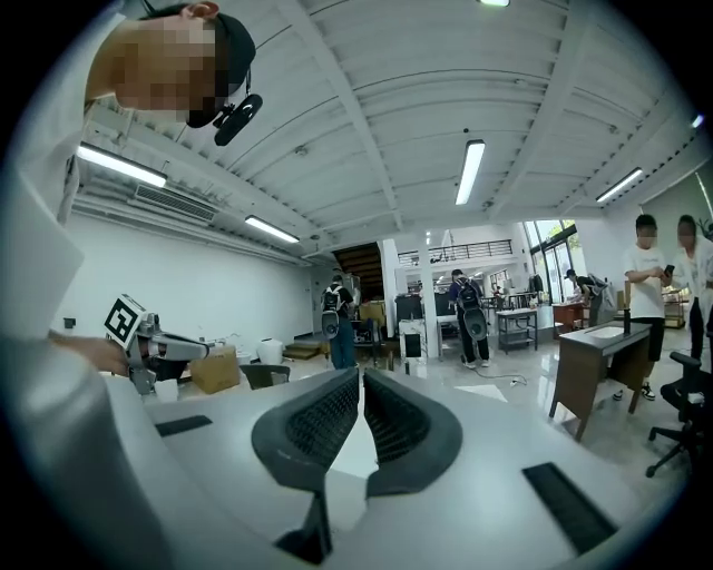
1. Which is the more distant of pixel (263, 237) and pixel (277, 176)?
A) pixel (263, 237)
B) pixel (277, 176)
A)
2. Which is the more distant of pixel (402, 202) and pixel (432, 295)?
A) pixel (432, 295)
B) pixel (402, 202)
A)
3. Which is the more distant of pixel (465, 281) and pixel (321, 149)?
A) pixel (321, 149)
B) pixel (465, 281)
B)
4. What's the distance to pixel (418, 314) from the camera position?
A) 18.5 ft
B) 11.2 ft
C) 30.4 ft
B)
